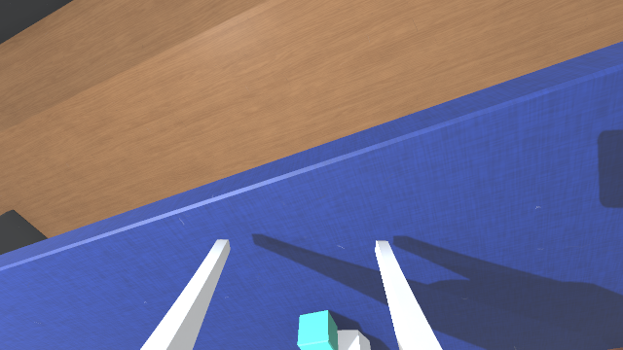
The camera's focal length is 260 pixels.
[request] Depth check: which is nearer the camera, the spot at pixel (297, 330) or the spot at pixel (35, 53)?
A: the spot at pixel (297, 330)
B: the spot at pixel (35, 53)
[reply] A
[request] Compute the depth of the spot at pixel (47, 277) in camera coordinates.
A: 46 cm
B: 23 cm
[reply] B
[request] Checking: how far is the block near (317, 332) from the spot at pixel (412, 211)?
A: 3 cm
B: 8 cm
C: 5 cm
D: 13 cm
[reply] D
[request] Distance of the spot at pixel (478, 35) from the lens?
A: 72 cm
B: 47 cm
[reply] A
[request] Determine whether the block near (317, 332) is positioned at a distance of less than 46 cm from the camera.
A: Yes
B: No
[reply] A
